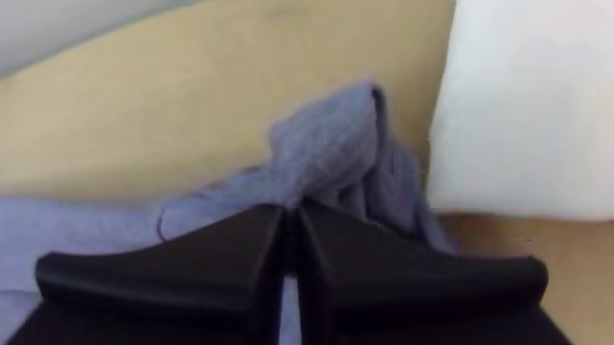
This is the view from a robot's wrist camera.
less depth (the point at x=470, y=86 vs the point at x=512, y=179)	the point at x=512, y=179
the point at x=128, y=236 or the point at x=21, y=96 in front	the point at x=128, y=236
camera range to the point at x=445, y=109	157 mm
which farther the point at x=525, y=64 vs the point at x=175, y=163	the point at x=175, y=163
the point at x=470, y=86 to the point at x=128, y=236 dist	194 mm
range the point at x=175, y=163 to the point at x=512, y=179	192 mm
